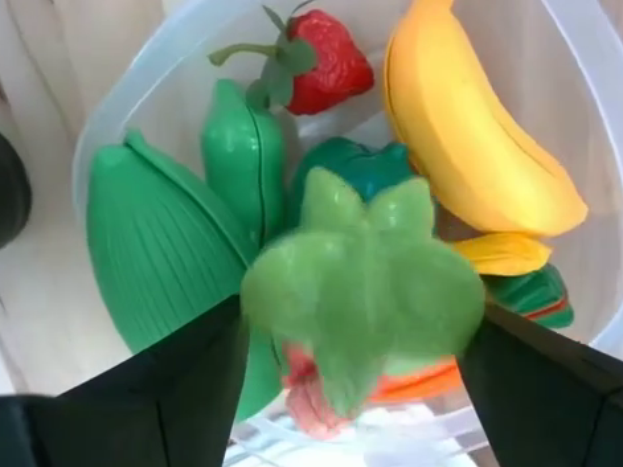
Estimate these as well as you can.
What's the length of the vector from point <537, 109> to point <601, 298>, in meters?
0.089
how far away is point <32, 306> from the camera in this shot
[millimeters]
223
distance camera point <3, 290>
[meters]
0.221
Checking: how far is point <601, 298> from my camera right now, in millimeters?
186
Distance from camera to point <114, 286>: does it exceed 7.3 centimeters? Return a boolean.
true
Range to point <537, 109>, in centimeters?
16.3
